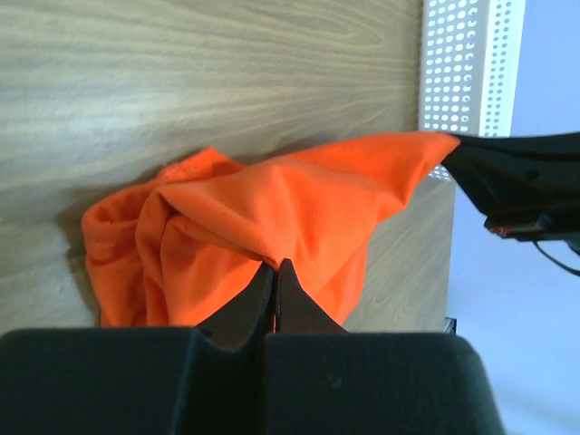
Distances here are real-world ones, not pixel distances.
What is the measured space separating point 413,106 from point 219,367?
0.492m

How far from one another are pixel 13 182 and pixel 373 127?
0.330 meters

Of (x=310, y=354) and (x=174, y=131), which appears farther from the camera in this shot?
(x=174, y=131)

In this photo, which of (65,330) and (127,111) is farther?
(127,111)

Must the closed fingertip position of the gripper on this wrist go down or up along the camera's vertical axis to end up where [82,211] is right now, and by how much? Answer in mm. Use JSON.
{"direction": "up", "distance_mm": 21}

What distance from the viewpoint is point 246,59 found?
0.230 meters

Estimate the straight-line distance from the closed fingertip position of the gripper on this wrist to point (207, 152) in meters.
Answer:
0.091

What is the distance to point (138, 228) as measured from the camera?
17.0cm

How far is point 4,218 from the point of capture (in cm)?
14.1

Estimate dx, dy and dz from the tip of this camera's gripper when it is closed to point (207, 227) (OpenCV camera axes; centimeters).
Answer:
(-3.3, -1.4, 1.4)

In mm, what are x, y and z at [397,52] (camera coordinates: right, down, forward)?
(121, -198, 408)

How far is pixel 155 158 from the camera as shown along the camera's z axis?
18.9 cm

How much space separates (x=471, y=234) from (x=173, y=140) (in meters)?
0.714

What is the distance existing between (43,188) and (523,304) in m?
0.857

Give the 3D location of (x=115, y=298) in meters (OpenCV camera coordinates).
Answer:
(-0.087, 0.037, 0.173)

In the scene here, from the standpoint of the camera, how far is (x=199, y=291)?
0.176 meters

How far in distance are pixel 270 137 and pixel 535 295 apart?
724 millimetres

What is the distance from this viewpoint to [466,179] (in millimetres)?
283

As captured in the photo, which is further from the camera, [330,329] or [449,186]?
[449,186]

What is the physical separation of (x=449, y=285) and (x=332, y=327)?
829 millimetres

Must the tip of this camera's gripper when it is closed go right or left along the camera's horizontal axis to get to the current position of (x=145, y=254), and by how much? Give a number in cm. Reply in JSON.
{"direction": "left", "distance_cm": 6.5}

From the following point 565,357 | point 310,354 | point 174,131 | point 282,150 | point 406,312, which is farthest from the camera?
point 565,357

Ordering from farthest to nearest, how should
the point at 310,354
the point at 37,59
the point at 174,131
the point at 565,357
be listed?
1. the point at 565,357
2. the point at 174,131
3. the point at 37,59
4. the point at 310,354

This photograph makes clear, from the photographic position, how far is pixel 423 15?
1.445ft

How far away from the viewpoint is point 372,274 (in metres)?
0.440

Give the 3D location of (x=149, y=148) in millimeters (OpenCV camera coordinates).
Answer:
(-76, -39, 186)

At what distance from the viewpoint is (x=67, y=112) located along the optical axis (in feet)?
0.502
